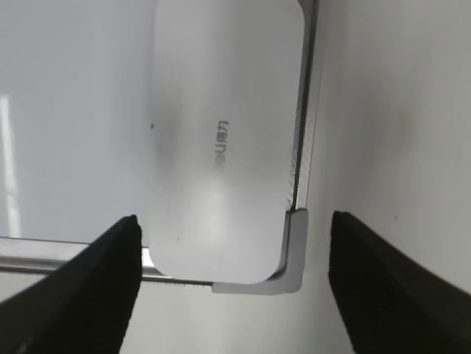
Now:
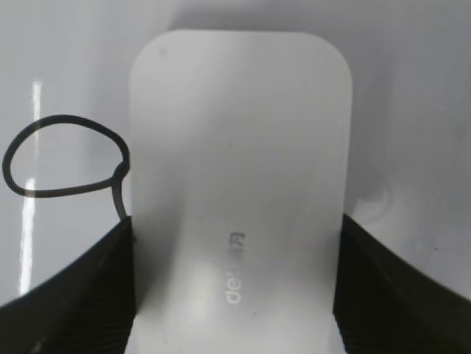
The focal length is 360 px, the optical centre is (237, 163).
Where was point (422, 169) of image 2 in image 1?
out of view
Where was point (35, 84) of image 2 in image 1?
out of view
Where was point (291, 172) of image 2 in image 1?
out of view
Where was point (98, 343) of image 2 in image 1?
on the gripper
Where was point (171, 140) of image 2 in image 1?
out of view
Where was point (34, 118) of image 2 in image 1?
out of view
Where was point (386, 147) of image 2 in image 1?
out of view
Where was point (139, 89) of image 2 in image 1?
out of view
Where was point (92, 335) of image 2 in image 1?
on the gripper
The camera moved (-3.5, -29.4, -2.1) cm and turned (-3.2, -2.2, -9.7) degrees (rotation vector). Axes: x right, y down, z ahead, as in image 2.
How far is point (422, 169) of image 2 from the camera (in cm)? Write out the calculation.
Same point in image 1: out of view, so can't triangulate
Depth by eye ≈ 13.3 cm
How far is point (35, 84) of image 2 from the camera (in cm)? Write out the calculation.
Same point in image 1: out of view, so can't triangulate
Depth by eye ≈ 14.0 cm
